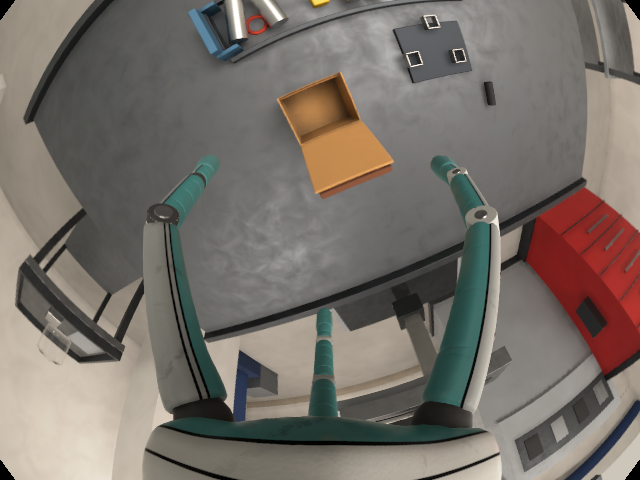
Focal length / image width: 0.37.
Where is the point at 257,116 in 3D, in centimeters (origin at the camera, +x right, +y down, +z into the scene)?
(-11.9, -23.6, 39.3)

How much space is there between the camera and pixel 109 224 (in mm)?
478

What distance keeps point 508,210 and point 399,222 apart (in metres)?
0.408

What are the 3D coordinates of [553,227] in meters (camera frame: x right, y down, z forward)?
(1.915, -0.103, 1.231)

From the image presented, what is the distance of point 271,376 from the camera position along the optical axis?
8.657 feet

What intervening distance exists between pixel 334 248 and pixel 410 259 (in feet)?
0.777

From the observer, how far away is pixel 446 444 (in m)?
0.024

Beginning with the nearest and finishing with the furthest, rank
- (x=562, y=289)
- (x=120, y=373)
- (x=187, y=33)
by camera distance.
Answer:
(x=187, y=33) < (x=562, y=289) < (x=120, y=373)

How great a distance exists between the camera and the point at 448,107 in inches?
15.69

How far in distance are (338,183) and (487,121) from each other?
457mm

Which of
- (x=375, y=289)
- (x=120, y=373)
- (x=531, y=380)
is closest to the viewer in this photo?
(x=375, y=289)

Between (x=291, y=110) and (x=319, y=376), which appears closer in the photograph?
(x=319, y=376)

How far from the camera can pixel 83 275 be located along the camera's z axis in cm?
152.0

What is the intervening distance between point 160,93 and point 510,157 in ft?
2.837

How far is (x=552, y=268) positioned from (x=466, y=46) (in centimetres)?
212.5

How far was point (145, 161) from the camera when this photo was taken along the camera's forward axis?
0.405 meters

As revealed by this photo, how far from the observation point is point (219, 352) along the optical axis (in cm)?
129.2

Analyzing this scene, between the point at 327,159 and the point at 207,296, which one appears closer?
the point at 327,159

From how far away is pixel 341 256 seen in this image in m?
0.617

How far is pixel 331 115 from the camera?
40.3cm

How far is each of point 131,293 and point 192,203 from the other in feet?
7.981

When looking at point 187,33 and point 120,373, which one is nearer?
point 187,33

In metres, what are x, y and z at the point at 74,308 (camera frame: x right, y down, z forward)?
(-1.073, 0.299, 0.581)
